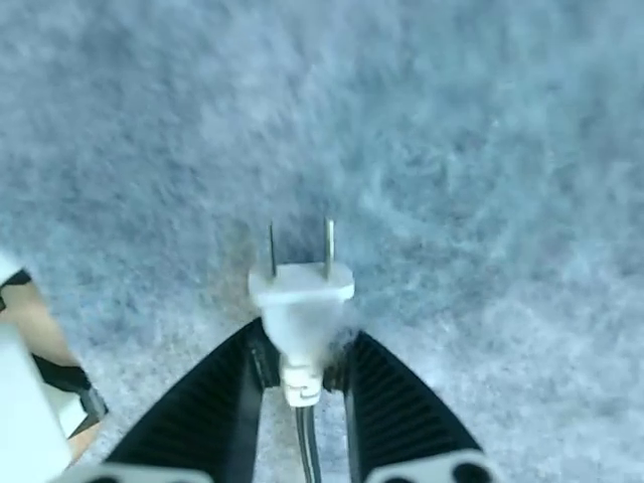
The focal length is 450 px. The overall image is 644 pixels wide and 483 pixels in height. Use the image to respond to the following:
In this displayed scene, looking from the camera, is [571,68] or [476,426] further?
[476,426]

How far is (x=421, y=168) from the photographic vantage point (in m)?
0.110

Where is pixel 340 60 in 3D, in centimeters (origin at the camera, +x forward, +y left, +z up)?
(10.1, -0.2, 4.0)

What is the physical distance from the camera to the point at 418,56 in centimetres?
9.9

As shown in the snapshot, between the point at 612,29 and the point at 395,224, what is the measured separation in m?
0.062

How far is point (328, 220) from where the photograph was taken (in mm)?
115

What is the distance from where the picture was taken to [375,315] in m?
0.129

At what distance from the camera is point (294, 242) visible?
0.396 feet

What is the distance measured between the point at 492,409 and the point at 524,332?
0.095ft

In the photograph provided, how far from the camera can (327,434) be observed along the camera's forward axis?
0.142m

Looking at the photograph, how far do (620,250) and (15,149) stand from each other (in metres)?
0.154

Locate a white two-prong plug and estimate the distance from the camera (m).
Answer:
[299, 288], 0.102 m

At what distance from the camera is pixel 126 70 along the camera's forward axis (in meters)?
0.105

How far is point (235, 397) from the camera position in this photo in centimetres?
9.2

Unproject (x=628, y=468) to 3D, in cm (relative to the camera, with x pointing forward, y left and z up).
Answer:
(14.4, -9.4, -7.2)

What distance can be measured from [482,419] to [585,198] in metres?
0.073

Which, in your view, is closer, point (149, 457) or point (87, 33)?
point (149, 457)

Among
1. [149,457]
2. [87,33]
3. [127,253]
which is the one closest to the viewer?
[149,457]
